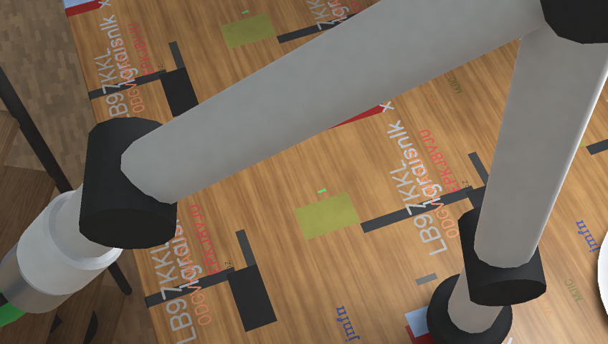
Looking at this photo, what's the depth of point (268, 226)? Report lengths in cm. Return JSON.
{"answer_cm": 78.8}
Figure out the depth difference between point (510, 47) and the closer point (186, 167)
Report lengths in cm. Return JSON.
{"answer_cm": 47.5}
What's the camera depth reading for point (12, 91)? Report lengths in cm. Return JSON.
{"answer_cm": 98.4}
What's the range from the camera to point (463, 332)? Report lengths in cm. Return JSON.
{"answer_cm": 69.4}
